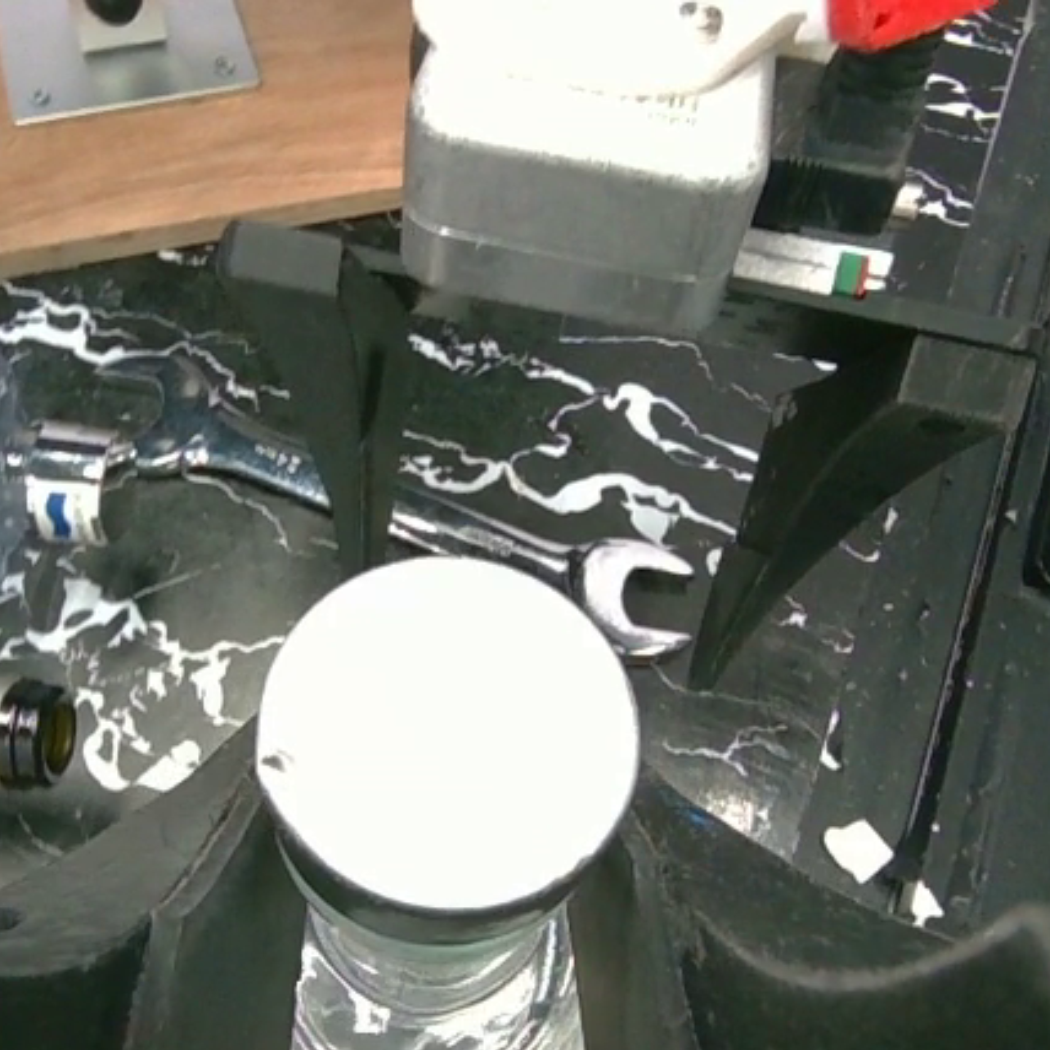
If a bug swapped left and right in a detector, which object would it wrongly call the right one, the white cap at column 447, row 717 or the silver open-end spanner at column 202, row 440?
the silver open-end spanner
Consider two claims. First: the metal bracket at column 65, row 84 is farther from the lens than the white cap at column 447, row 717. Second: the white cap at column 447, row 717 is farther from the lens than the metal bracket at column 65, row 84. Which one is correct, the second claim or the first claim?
the first claim
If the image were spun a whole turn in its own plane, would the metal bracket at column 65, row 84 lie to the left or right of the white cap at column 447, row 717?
left
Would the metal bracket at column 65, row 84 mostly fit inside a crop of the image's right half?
no
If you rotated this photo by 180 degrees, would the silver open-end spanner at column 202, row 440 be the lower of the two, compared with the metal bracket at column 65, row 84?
no
